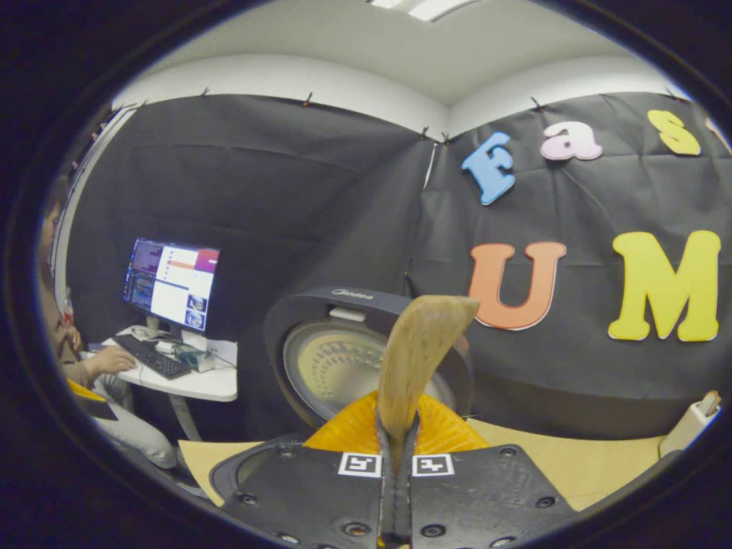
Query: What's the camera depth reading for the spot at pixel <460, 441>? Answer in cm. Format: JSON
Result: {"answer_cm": 7.4}
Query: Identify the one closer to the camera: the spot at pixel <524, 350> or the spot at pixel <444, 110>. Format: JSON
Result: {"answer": "spot at pixel <524, 350>"}
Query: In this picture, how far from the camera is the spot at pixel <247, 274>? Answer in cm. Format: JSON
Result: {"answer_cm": 118.6}
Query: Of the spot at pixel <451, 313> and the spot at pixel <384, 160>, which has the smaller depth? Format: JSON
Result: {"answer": "spot at pixel <451, 313>"}
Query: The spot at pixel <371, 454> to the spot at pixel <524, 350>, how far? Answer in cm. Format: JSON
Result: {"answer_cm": 68.1}
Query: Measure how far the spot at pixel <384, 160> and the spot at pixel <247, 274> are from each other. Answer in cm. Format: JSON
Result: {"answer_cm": 95.2}
